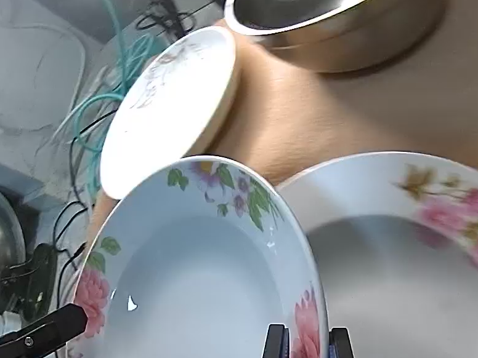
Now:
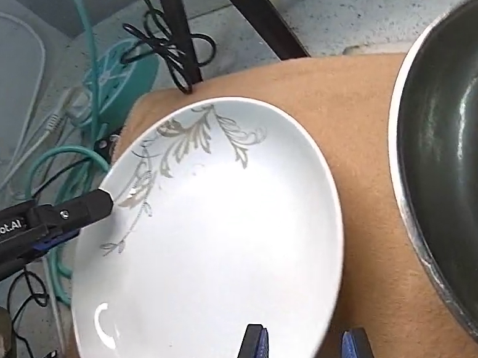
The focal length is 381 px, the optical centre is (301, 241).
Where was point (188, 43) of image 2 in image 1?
[177, 19]
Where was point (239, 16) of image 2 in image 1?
[213, 7]
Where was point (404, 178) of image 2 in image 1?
[231, 5]
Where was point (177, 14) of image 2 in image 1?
[169, 1]
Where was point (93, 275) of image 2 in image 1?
[117, 146]
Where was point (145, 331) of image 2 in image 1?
[144, 166]
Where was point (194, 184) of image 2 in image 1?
[179, 85]
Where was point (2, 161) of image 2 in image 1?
[54, 127]
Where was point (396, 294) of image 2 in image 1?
[270, 89]
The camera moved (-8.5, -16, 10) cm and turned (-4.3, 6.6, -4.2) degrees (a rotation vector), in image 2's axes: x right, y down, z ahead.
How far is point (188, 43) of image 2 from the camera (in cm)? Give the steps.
Same point in image 1: (177, 19)
Lens distortion: too large to triangulate
Estimated depth: about 23.9 cm
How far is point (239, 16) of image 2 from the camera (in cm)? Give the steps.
Same point in image 1: (213, 7)
Lens distortion: too large to triangulate
Estimated depth: about 31.7 cm
